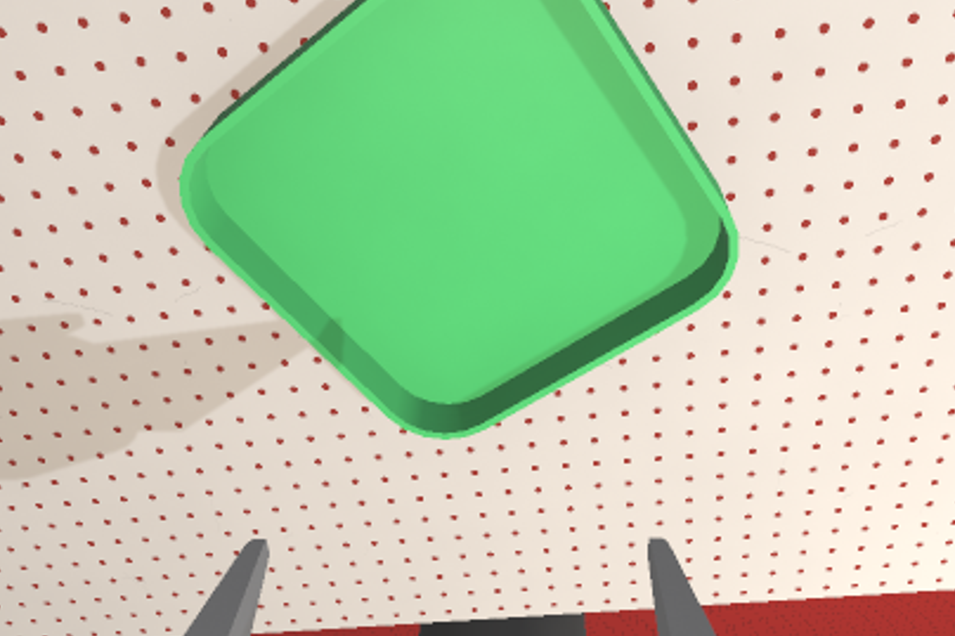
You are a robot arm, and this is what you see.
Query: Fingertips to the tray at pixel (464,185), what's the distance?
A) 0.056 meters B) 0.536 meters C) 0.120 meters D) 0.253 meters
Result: C
